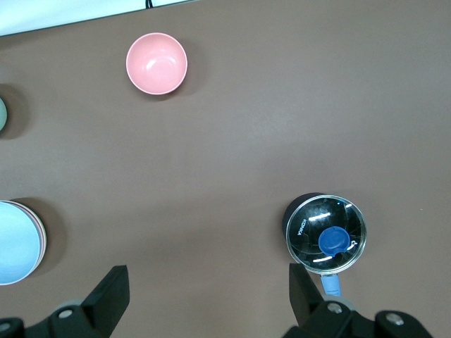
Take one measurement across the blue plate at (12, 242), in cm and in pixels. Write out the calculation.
Real size ≈ 16.4 cm
Edges: (20, 210), (20, 280)
Size in pixels = 280 − 210 = 70 px
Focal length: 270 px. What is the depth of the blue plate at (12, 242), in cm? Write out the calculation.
Depth = focal length × real size ÷ size in pixels = 270 × 16.4 ÷ 70 = 63.3 cm
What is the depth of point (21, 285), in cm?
68.9
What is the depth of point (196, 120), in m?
0.66
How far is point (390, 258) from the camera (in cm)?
66.0
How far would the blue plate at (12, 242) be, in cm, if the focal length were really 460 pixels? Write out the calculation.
Depth = focal length × real size ÷ size in pixels = 460 × 16.4 ÷ 70 = 107.8 cm
